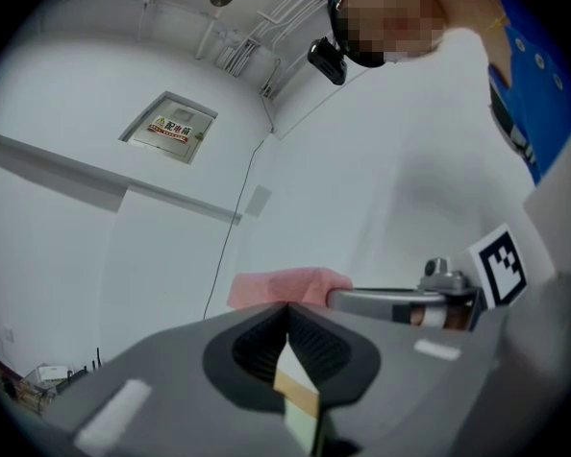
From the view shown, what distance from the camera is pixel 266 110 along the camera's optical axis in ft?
4.200

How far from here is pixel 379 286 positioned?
0.320 m

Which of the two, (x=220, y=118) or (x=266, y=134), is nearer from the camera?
(x=220, y=118)

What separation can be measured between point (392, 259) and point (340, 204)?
0.249 meters

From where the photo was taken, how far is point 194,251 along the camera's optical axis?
68.9 centimetres

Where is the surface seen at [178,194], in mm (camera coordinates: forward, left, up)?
(652, 562, 182)

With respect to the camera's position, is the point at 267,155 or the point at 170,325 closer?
the point at 170,325

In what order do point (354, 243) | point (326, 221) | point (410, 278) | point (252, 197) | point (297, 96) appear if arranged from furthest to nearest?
point (297, 96) > point (252, 197) > point (326, 221) > point (354, 243) > point (410, 278)

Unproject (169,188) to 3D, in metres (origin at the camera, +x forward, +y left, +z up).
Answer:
(0.620, 0.597, 0.209)

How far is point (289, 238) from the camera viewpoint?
0.635 metres

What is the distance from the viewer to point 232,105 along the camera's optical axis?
3.319 ft

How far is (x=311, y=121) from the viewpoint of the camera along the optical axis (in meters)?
0.785

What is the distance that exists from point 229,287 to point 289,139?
3.381 feet

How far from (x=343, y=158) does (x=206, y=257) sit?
816 millimetres

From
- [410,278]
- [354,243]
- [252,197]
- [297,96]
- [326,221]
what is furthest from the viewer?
[297,96]

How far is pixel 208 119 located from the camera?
0.878m

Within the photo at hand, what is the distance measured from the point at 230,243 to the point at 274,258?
1.041ft

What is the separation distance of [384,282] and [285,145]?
998 millimetres

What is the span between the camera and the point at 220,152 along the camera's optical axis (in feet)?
2.813

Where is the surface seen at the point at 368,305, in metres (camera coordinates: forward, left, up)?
(0.102, -0.068, -0.063)

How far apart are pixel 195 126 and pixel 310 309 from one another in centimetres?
124.2

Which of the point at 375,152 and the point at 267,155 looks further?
the point at 267,155

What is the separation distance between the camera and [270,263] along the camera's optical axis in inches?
27.08
